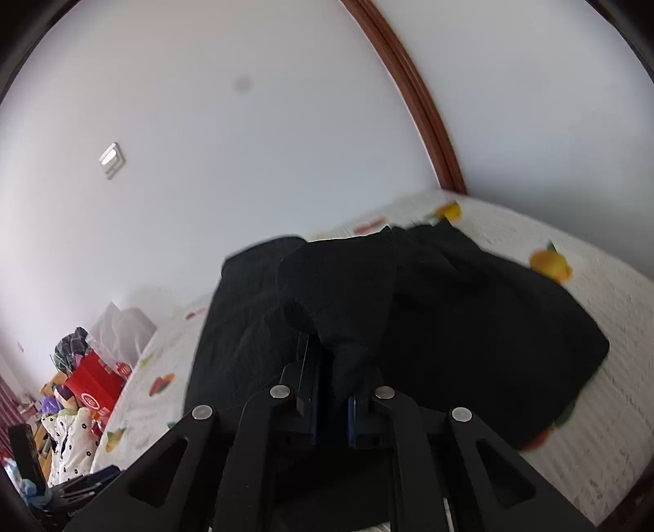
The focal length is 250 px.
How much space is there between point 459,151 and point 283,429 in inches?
25.19

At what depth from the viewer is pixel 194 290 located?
64.2cm

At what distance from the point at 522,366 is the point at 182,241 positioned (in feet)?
2.36

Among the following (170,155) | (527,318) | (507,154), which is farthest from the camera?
(170,155)

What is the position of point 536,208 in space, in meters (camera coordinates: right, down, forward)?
(0.408, -0.140, 0.365)

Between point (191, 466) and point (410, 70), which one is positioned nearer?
point (191, 466)

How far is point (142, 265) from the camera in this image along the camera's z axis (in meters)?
0.59

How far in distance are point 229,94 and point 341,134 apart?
295 mm

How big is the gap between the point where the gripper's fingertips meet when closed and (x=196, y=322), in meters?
0.51

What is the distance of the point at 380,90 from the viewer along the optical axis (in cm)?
47.8

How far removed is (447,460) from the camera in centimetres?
5.3

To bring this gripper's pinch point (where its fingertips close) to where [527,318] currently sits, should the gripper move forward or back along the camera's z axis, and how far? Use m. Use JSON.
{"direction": "forward", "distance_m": 0.041}

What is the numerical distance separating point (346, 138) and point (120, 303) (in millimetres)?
857

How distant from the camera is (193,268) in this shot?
0.62 m

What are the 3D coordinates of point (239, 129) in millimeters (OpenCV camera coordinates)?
(-217, -352, 490)

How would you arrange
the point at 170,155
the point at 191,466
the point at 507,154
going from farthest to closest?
the point at 170,155 → the point at 507,154 → the point at 191,466

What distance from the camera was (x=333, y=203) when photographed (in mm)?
597

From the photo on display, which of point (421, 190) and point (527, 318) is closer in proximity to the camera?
point (527, 318)

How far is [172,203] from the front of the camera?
21.14 inches

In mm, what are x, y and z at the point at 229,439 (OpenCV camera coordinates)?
(-32, 50, 62)

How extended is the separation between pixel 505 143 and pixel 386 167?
30.0 centimetres

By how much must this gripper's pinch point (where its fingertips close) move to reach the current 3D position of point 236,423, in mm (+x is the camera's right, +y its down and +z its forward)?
(-31, 10, -62)

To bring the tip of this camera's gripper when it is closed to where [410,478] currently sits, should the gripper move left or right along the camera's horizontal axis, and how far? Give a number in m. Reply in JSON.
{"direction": "right", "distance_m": 0.017}

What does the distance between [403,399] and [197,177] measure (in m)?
0.64

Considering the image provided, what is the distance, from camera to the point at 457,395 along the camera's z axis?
0.15 metres

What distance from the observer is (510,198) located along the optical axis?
0.43 meters

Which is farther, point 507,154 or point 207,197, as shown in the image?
point 207,197
